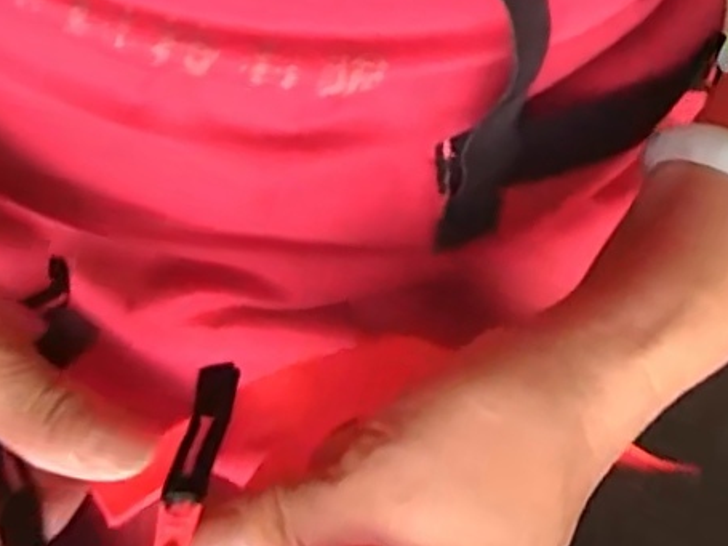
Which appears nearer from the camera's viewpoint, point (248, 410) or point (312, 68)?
point (312, 68)

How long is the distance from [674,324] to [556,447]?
44 millimetres

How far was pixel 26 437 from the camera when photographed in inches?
9.52

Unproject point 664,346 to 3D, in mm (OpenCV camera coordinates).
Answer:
(75, 18, 235)

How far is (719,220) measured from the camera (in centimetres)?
24.9

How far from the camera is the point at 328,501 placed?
0.759 feet

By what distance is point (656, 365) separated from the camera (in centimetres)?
23.6

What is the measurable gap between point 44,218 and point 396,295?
0.126m

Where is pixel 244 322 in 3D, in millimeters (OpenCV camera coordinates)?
(-41, 16, 325)

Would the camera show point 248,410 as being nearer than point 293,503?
No

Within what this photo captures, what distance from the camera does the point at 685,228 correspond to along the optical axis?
0.831ft

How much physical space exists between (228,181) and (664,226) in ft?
0.411

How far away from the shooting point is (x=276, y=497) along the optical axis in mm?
243

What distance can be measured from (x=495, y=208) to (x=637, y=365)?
0.263ft

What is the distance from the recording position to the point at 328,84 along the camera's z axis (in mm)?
250

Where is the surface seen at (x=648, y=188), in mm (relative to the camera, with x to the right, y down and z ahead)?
(87, -26, 282)

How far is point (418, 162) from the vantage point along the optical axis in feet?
0.930

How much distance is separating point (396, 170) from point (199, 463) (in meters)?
0.100

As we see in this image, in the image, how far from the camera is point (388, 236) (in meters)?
0.301

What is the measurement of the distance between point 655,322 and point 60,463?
153 mm
